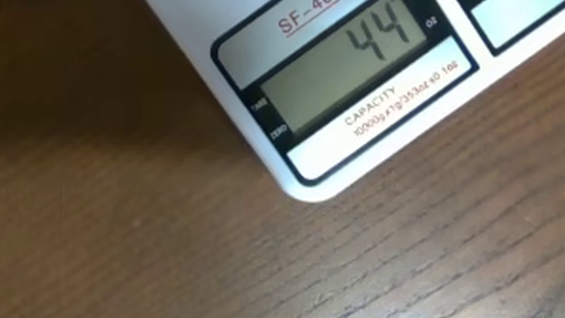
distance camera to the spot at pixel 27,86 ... 21.1 cm
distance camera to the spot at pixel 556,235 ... 21.9 cm
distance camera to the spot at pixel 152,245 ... 21.3 cm
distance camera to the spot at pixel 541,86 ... 21.7 cm
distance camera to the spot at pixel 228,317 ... 21.5 cm
